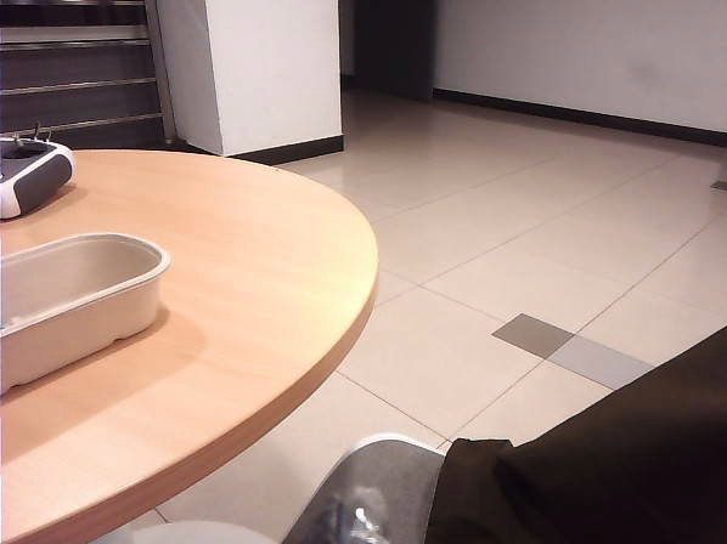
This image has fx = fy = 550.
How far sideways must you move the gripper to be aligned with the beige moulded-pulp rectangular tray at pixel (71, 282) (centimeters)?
left by 26.1 centimeters
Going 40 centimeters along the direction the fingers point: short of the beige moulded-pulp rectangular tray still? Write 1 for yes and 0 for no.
0
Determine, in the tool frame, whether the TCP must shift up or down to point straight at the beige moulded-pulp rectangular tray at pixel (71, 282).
down
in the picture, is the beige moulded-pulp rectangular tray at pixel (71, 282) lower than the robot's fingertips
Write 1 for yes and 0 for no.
0
